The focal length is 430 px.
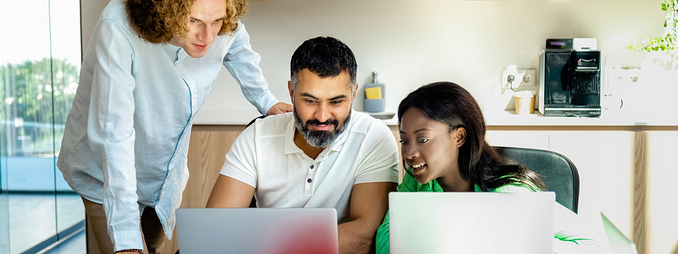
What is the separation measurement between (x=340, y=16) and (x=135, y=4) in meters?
1.60

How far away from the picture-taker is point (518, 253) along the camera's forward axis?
68 cm

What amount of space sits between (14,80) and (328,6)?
1721mm

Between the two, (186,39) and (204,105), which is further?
(204,105)

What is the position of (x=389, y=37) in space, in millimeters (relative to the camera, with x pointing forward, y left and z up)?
(2621, -306, 542)

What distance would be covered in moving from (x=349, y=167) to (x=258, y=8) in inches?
66.2

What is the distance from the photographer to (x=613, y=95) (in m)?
2.40

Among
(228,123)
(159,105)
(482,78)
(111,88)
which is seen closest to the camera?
(111,88)

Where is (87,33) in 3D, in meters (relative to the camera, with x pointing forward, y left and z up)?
(2.20, 1.28, 0.47)

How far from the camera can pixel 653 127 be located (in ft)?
6.59

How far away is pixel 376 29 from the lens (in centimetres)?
262

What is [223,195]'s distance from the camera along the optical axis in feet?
4.03

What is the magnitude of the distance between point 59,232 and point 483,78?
270 cm

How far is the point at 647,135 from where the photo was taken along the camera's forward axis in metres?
2.00

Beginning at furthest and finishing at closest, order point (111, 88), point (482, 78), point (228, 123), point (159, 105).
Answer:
point (482, 78), point (228, 123), point (159, 105), point (111, 88)

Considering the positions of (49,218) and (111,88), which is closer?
(111,88)

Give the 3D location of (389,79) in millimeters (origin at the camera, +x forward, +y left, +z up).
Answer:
(2652, -310, 289)

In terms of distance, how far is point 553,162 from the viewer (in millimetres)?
1187

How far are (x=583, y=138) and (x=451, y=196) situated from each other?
1.67m

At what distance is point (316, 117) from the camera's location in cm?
121

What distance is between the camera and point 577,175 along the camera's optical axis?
3.81 feet

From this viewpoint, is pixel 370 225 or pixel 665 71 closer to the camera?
pixel 370 225

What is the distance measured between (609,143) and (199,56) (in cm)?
186
